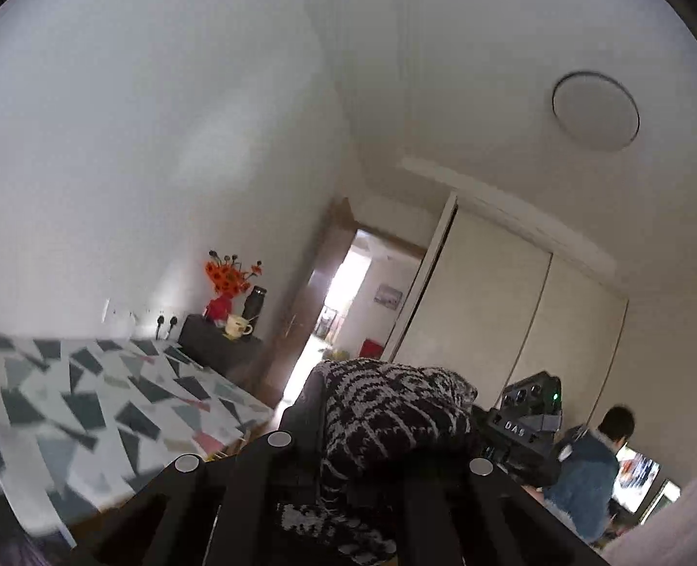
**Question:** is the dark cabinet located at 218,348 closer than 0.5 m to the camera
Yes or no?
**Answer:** No

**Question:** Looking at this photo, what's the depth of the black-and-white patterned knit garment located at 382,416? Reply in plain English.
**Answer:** The black-and-white patterned knit garment located at 382,416 sits about 0.075 m away.

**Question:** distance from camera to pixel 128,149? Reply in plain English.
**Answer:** The camera is 0.622 m from pixel 128,149.

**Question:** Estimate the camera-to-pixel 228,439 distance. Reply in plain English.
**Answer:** Close to 0.656 m.

